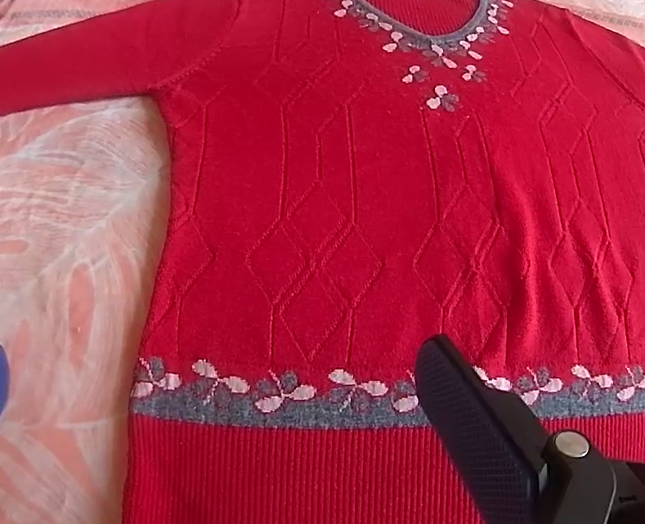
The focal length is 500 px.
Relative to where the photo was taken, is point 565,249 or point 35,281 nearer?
point 35,281

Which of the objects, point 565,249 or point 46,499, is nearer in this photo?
point 46,499

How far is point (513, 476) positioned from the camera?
7.8cm

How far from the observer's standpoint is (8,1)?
0.449 meters

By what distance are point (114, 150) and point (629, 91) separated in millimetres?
492

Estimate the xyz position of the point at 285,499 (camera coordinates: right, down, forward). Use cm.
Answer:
(-1.4, 12.7, 24.6)

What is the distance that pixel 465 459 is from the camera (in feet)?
0.318

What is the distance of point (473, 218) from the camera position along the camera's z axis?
1.106 feet

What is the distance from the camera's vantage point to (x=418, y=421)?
272 mm

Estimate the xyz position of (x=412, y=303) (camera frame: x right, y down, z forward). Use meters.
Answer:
(0.055, 0.026, 0.305)

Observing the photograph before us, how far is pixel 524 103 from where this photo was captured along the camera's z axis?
39.9cm

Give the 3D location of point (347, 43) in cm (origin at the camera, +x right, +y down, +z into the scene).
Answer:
(2.8, -19.3, 42.1)

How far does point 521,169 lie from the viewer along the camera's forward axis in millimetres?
363

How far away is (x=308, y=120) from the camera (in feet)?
1.210

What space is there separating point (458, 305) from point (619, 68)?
1.154 feet

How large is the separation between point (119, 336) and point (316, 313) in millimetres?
119

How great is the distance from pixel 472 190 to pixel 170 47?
0.289 metres

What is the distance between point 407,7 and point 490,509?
48.6 centimetres

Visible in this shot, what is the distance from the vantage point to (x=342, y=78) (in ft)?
1.299

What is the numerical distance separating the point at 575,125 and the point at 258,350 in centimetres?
33.0

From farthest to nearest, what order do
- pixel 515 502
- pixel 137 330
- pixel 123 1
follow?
pixel 123 1
pixel 137 330
pixel 515 502

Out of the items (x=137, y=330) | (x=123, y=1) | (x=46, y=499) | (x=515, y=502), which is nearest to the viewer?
(x=515, y=502)
